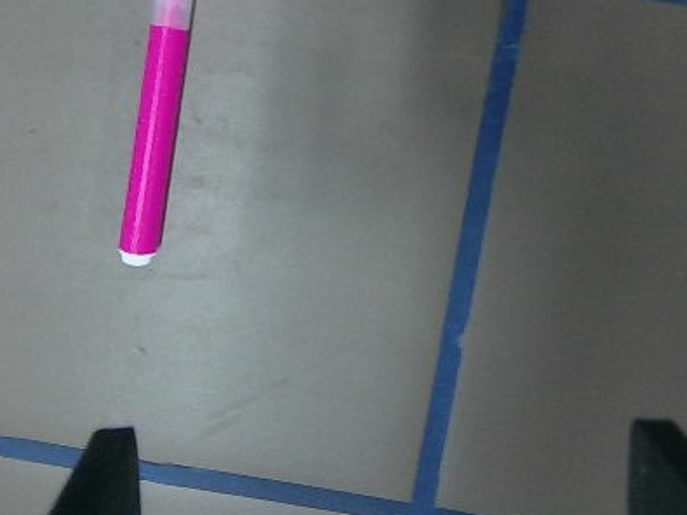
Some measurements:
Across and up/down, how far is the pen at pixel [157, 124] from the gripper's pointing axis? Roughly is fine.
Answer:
left: 0.08 meters and up: 0.05 meters
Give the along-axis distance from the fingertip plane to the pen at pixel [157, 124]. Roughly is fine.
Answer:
0.17 meters
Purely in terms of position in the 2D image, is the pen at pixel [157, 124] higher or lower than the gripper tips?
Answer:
higher
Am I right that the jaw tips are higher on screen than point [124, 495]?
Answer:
yes
